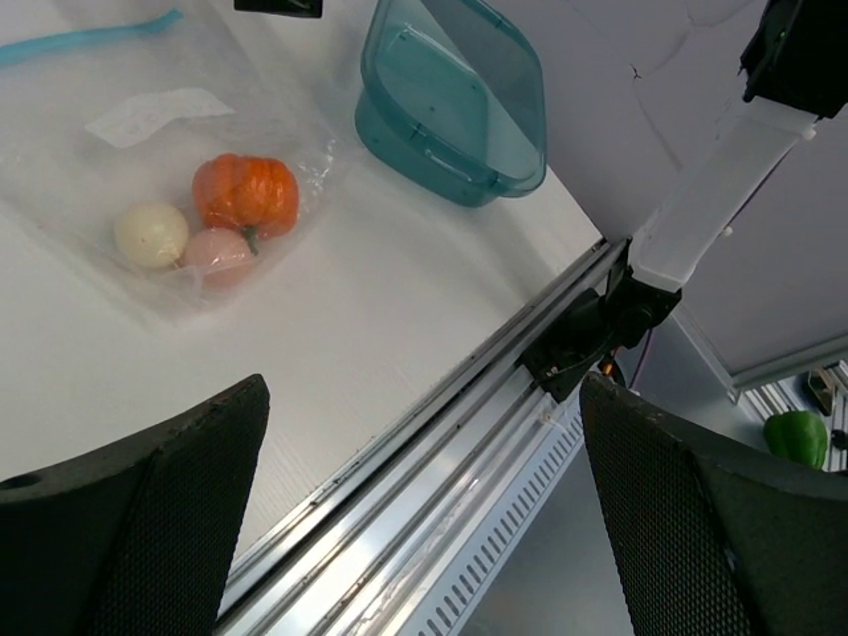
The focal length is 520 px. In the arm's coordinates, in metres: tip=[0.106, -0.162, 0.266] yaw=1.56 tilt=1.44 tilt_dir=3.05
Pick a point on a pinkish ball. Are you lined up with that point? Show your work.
Pinkish ball: pixel (215, 256)
Going straight down, the gripper lands at: (212, 522)
Gap right in the image ≈ -0.042 m
Gap up in the image ≈ 0.181 m
Image right, in the arm's axes = (cos(yaw), sin(yaw)) = (cos(1.56), sin(1.56)) = (0.011, 1.000)
Image up, in the arm's axes = (-sin(yaw), cos(yaw)) = (-1.000, 0.011)
Move = gap right × image right + gap up × image up = -0.042 × (0.011, 1.000) + 0.181 × (-1.000, 0.011) = (-0.181, -0.040) m
Goal = tip + move = (0.106, -0.162) + (-0.181, -0.040) = (-0.075, -0.202) m
Length of the move = √((-0.181)² + (-0.040)²) = 0.185 m
Lined up (within 0.02 m)? 0.185 ≥ 0.02, so no
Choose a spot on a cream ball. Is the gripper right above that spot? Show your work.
Cream ball: pixel (150, 235)
Going straight down, the gripper lands at: (212, 522)
Gap right in the image ≈ -0.088 m
Gap up in the image ≈ 0.187 m
Image right, in the arm's axes = (cos(yaw), sin(yaw)) = (cos(1.56), sin(1.56)) = (0.011, 1.000)
Image up, in the arm's axes = (-sin(yaw), cos(yaw)) = (-1.000, 0.011)
Move = gap right × image right + gap up × image up = -0.088 × (0.011, 1.000) + 0.187 × (-1.000, 0.011) = (-0.188, -0.086) m
Goal = tip + move = (0.106, -0.162) + (-0.188, -0.086) = (-0.082, -0.248) m
Length of the move = √((-0.188)² + (-0.086)²) = 0.207 m
Lined up (within 0.02 m)? 0.207 ≥ 0.02, so no
